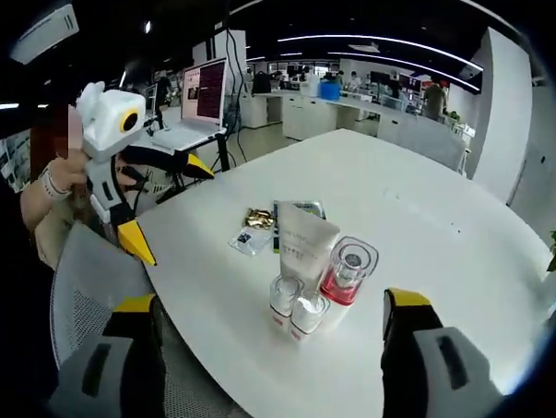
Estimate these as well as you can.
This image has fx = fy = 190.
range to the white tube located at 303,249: 16.9 centimetres.
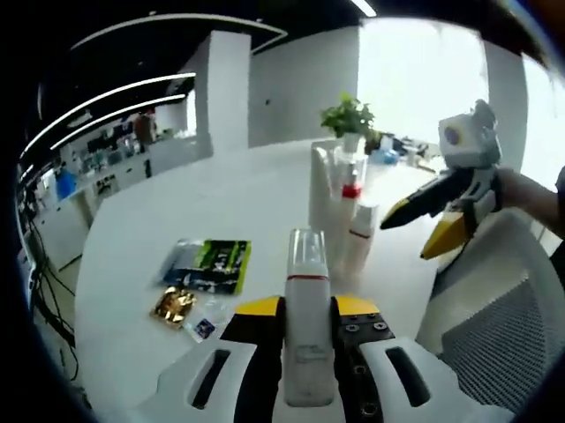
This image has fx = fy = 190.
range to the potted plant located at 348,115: 93.6 centimetres.
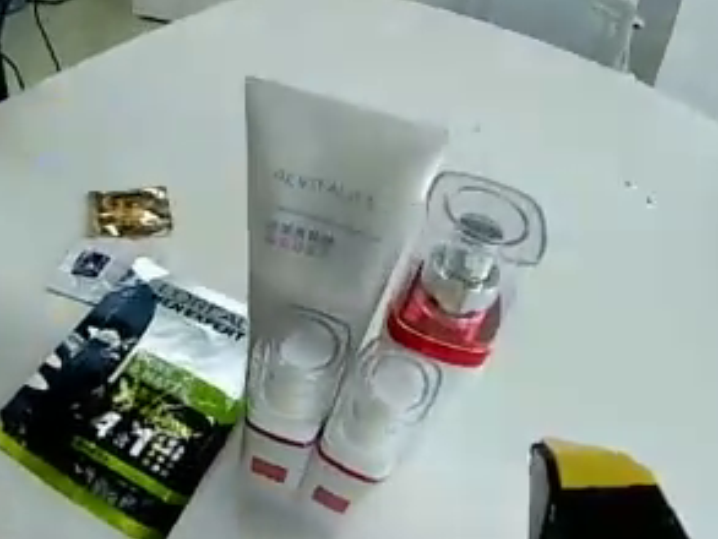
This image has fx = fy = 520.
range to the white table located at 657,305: 40.6 centimetres.
